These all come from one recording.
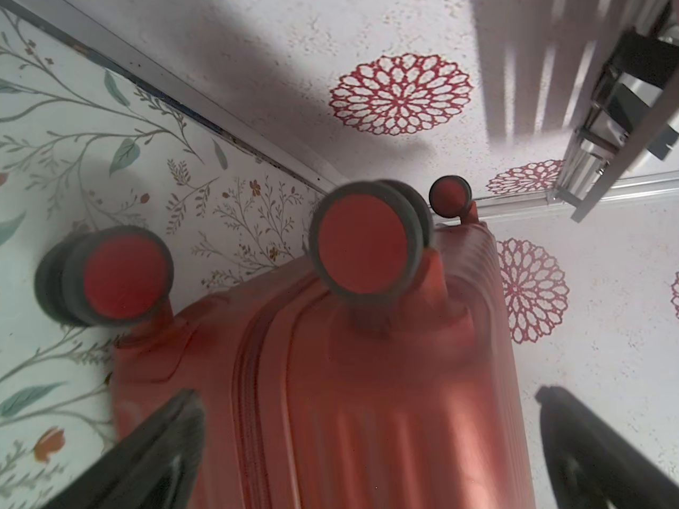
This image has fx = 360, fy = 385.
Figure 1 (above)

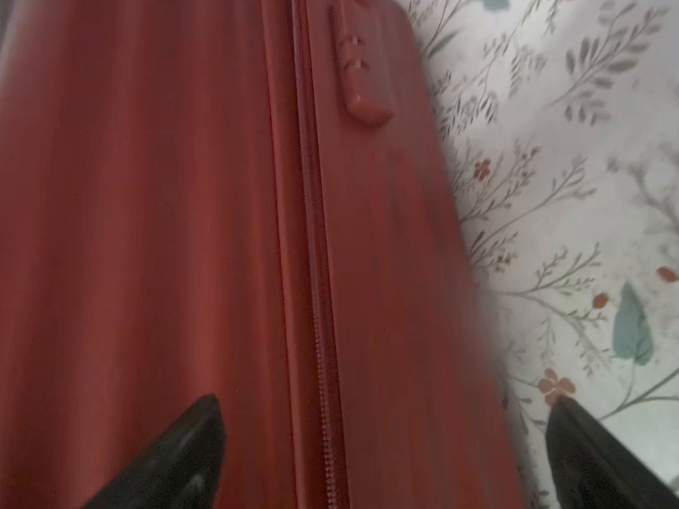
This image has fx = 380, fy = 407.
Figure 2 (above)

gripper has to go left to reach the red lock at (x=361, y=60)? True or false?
true

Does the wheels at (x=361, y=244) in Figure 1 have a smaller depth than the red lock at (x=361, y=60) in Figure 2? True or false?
true

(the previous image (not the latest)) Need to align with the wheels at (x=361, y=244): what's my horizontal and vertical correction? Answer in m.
left by 0.009 and up by 0.002

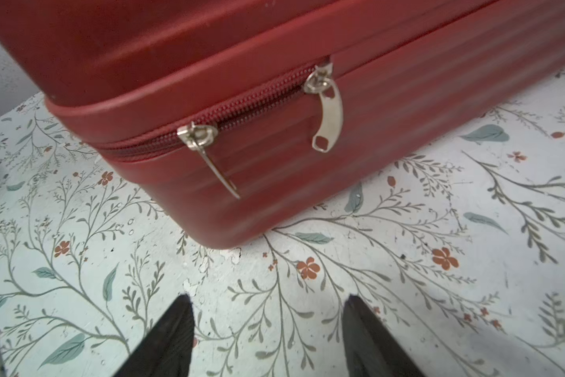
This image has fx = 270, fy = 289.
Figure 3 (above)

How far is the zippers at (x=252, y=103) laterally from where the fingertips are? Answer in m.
left by 0.007

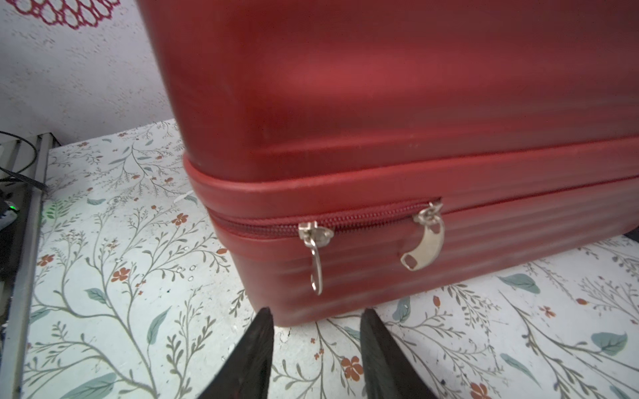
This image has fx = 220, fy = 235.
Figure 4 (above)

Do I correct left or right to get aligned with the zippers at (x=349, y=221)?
right

